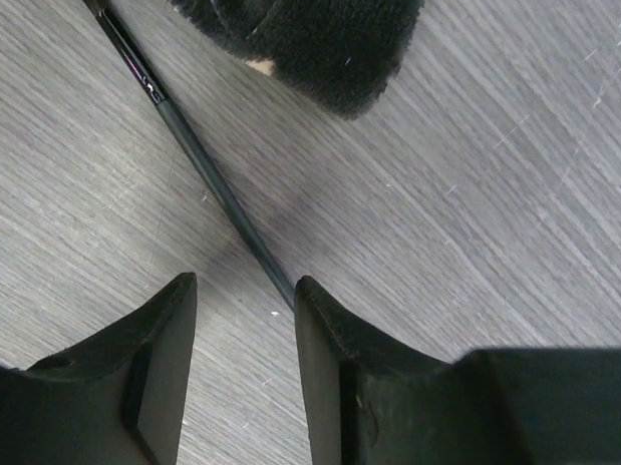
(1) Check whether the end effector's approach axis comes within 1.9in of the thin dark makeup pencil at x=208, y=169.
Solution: yes
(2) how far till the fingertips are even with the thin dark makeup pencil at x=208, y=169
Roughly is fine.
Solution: 3cm from the fingertips.
